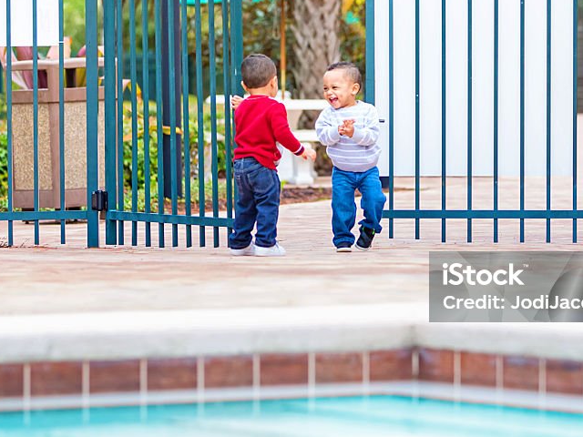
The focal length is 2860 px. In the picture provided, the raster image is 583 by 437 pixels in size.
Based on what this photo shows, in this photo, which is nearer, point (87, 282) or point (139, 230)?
point (87, 282)

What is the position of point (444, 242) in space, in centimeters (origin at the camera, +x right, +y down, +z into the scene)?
(87, 14, 1621)

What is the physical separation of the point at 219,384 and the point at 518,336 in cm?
104

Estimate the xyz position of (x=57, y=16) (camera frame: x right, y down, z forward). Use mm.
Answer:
(-1277, -1103, 15628)

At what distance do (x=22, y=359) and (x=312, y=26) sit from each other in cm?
2369

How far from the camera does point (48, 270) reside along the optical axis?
13.2 m

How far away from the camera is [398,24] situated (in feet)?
51.3

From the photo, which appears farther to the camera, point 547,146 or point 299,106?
point 299,106

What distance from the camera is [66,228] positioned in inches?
764

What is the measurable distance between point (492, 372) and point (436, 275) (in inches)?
110

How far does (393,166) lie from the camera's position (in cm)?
1578

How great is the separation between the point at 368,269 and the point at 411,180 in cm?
1496

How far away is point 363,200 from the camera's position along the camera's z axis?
15074 millimetres

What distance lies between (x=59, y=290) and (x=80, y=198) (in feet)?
24.1

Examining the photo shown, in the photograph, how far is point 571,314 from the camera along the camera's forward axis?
10.3 metres

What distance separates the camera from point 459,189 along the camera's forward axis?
83.2 ft

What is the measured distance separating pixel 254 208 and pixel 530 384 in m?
5.08

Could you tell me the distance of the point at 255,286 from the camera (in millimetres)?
12016

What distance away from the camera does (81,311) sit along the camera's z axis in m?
10.5

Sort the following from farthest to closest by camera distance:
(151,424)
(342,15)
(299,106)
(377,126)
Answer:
(342,15), (299,106), (377,126), (151,424)

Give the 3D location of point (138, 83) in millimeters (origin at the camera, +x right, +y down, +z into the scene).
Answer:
(-2313, -2051, 43334)

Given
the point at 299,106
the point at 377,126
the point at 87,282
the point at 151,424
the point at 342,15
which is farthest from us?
the point at 342,15

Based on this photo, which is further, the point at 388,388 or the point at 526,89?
the point at 526,89
